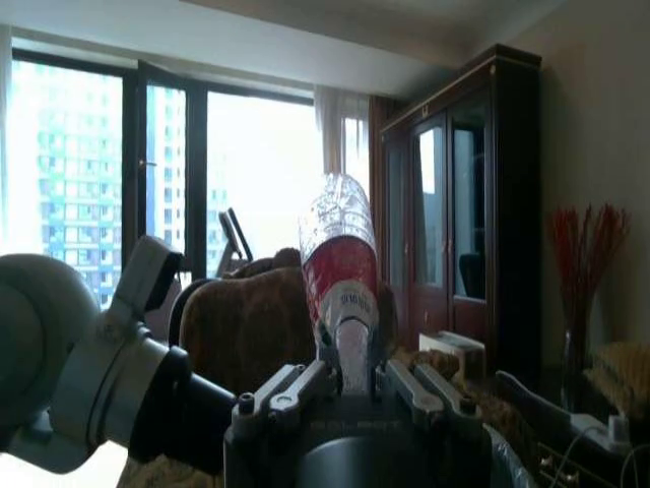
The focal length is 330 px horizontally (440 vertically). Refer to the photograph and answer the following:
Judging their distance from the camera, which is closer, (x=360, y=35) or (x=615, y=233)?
(x=615, y=233)

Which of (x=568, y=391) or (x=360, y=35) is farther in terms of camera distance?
(x=360, y=35)

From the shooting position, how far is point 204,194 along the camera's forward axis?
347.2cm

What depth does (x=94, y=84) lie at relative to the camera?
3175 millimetres

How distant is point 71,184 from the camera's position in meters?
3.115

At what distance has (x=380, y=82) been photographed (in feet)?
11.187

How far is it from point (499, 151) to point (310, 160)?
208.6cm

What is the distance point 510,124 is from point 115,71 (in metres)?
3.586

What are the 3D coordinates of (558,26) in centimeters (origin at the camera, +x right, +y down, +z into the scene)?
(160.0, -116.9, 231.0)

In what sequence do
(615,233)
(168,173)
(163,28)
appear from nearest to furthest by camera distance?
1. (615,233)
2. (163,28)
3. (168,173)

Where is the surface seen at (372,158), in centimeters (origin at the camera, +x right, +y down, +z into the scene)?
(48.3, -78.0, 377.2)

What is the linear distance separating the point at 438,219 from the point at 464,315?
0.670 meters

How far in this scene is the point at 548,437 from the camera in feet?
4.778

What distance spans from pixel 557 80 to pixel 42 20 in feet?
12.778

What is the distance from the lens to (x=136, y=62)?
128.10 inches

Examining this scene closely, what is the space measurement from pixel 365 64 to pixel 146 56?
2121 millimetres

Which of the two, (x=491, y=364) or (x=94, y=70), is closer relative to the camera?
(x=491, y=364)

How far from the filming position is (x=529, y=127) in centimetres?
238.6

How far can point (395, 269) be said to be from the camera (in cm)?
354.2

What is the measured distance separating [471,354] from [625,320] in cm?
87.0

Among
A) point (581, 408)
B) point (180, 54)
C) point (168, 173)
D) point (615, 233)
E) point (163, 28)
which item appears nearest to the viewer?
point (581, 408)

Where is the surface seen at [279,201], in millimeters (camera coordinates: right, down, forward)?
(-562, -400, 3710)

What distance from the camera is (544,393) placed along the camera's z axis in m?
1.747
